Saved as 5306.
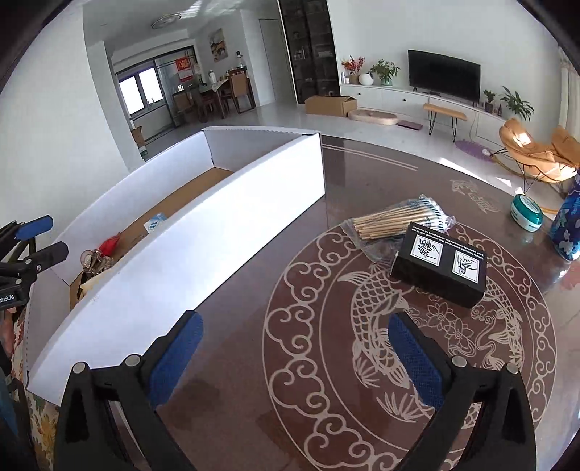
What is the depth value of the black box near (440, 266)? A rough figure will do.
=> 18 cm
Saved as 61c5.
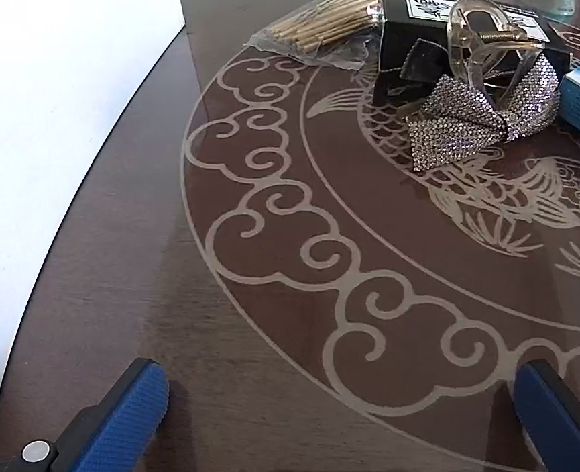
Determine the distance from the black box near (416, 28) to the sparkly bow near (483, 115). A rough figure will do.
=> 6 cm
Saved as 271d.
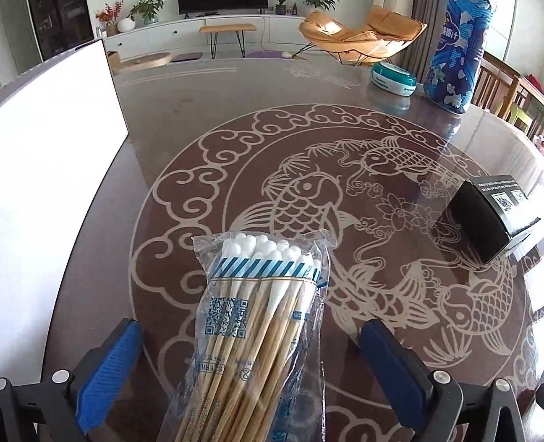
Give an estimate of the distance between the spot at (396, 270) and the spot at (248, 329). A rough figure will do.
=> 10 cm
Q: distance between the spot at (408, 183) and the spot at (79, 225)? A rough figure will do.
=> 25 cm
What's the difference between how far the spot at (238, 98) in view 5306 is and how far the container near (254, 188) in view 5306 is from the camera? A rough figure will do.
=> 342 cm
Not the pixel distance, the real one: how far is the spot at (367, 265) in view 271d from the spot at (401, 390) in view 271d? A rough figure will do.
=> 8 cm
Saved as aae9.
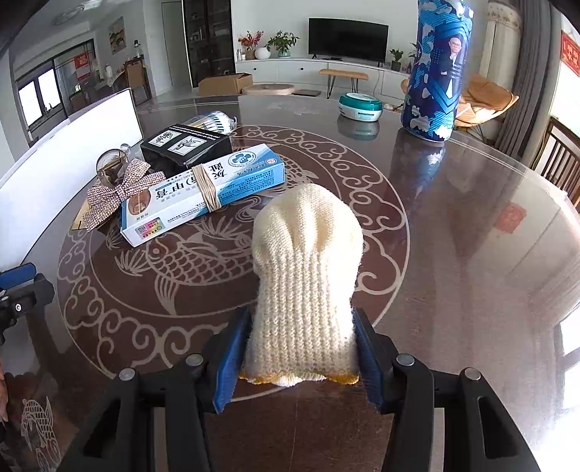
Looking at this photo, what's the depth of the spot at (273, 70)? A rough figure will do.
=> 238 cm
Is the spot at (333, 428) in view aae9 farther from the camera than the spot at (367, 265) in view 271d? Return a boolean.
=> false
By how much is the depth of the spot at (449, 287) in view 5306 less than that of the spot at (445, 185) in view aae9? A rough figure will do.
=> 4 cm
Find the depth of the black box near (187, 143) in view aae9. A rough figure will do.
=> 21 cm
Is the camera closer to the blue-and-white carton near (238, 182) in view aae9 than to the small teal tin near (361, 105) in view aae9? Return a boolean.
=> true
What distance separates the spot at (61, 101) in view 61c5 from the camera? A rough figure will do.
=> 16 cm
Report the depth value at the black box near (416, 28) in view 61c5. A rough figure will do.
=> 17 cm
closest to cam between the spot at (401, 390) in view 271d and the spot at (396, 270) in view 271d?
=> the spot at (401, 390) in view 271d
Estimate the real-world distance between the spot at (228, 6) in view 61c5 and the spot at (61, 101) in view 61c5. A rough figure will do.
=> 19 cm
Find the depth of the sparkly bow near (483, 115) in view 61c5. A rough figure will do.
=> 15 cm
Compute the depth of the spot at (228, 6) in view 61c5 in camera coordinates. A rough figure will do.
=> 29 cm
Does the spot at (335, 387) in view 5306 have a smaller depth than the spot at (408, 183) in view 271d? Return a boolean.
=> true
